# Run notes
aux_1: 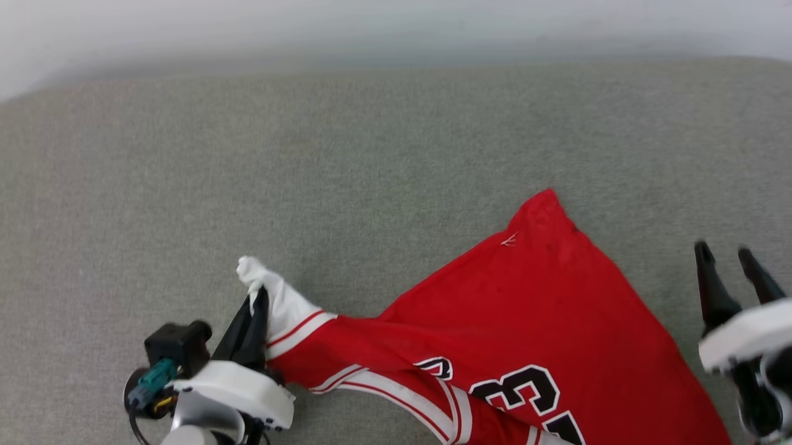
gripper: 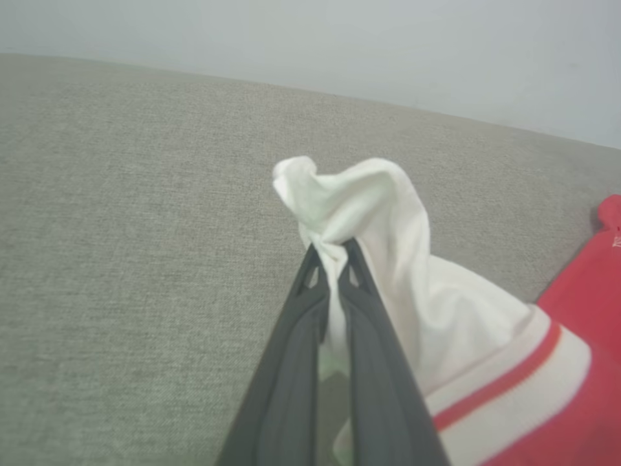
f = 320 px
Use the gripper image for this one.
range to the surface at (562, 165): 328 millimeters
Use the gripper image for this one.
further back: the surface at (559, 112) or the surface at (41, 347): the surface at (559, 112)
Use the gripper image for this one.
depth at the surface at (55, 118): 241 millimeters
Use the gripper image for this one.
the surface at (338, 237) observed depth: 88 millimeters
